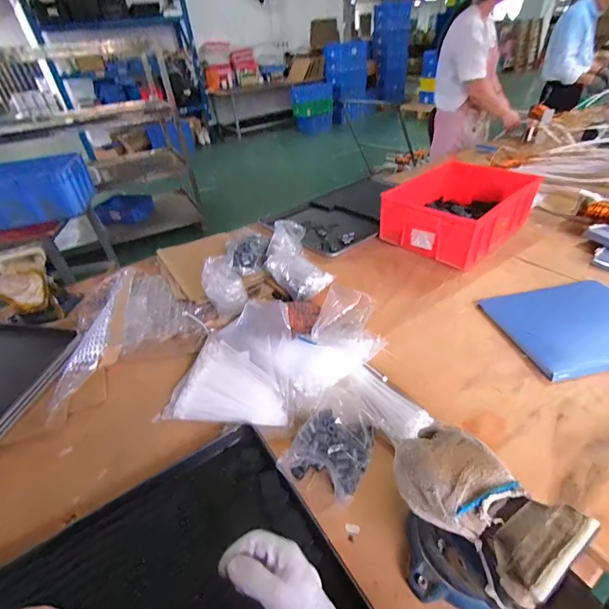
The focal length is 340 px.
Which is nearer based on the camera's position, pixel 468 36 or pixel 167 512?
pixel 167 512

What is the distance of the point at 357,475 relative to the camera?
502 millimetres

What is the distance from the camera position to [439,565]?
0.405m

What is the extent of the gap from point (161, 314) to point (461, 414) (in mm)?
691

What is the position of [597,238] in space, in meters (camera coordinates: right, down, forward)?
(0.818, -0.185, 0.946)

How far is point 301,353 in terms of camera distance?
0.663 metres

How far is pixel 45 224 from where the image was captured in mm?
1498

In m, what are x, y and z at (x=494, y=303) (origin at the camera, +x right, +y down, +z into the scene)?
(0.438, -0.003, 0.780)

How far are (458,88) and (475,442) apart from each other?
1.878 metres

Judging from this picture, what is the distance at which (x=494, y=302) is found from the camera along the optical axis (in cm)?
78.4

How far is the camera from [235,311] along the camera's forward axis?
0.794m

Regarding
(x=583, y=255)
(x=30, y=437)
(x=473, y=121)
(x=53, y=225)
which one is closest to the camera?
(x=30, y=437)

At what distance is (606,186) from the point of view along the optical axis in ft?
3.734

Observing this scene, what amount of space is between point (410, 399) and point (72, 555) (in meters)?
0.554

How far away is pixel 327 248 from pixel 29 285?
77.8 centimetres

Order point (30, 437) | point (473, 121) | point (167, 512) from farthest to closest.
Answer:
point (473, 121)
point (30, 437)
point (167, 512)

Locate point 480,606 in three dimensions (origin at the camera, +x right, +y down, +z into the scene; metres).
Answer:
(0.203, 0.347, 0.390)

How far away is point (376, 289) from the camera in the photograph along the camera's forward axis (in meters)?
0.861

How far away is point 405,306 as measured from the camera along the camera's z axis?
814 mm

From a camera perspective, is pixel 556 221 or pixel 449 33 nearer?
pixel 556 221

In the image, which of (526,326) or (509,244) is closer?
(526,326)

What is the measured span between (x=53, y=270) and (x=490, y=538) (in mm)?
2055

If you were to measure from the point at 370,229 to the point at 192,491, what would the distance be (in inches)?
36.28
